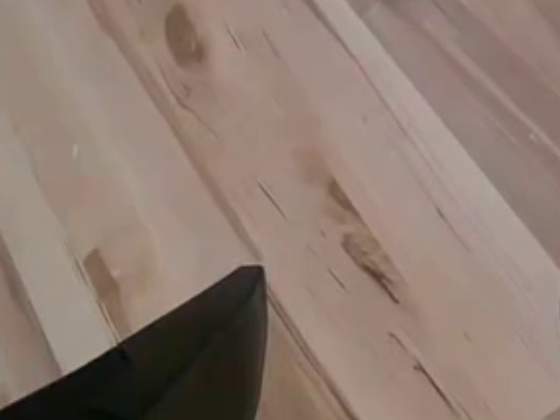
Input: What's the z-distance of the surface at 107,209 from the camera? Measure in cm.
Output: 30.5 centimeters.
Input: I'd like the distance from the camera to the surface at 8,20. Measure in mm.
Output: 354 millimeters.
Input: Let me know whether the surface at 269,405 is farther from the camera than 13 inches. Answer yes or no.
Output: No.
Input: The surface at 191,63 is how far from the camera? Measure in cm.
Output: 27.4 centimeters.
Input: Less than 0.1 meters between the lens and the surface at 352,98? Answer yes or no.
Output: No.
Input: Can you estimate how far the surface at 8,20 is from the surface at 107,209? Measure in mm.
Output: 130 millimeters.
